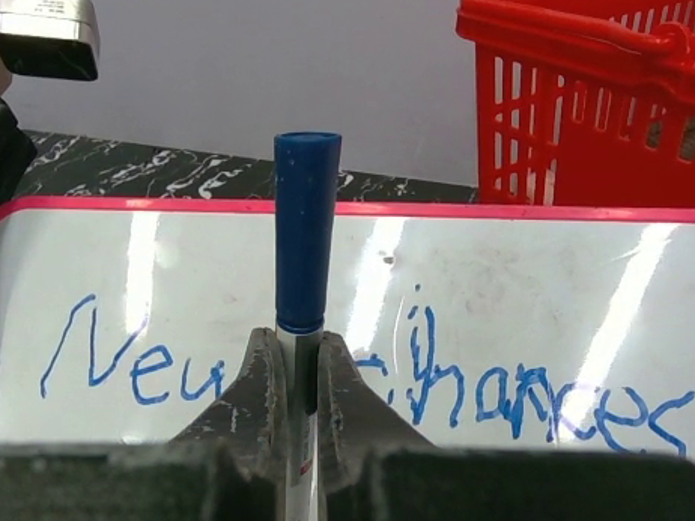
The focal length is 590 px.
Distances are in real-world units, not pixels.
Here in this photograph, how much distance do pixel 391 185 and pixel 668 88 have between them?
16.42 inches

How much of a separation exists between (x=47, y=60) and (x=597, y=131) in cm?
28.4

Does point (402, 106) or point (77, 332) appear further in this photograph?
point (402, 106)

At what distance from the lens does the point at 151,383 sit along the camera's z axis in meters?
0.23

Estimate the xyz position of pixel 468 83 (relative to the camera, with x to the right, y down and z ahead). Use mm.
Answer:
(125, -184, 625)

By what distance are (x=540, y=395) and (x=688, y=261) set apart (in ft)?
0.26

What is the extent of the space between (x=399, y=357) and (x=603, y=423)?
78mm

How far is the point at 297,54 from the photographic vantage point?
0.66 m

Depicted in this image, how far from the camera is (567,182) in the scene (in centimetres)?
36.6

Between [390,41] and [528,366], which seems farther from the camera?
[390,41]

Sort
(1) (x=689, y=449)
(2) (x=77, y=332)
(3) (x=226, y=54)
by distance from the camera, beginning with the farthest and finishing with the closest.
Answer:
(3) (x=226, y=54)
(2) (x=77, y=332)
(1) (x=689, y=449)

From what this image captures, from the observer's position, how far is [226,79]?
0.71 metres

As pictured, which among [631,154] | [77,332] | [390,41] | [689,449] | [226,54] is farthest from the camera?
[226,54]

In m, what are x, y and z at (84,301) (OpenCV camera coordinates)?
(-0.114, 0.018, 0.249)

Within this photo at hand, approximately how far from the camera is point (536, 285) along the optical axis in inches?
9.39

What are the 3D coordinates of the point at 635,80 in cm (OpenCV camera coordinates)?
(13.9, -8.7, 29.4)

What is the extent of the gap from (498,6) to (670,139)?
0.402ft

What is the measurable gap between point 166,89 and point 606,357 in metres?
0.66

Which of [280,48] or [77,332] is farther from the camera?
[280,48]

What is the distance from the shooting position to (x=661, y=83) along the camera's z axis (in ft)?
0.93

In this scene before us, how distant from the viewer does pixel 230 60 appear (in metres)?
0.69

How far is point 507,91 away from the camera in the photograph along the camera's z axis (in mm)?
379

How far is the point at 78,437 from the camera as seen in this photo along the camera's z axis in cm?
23.0
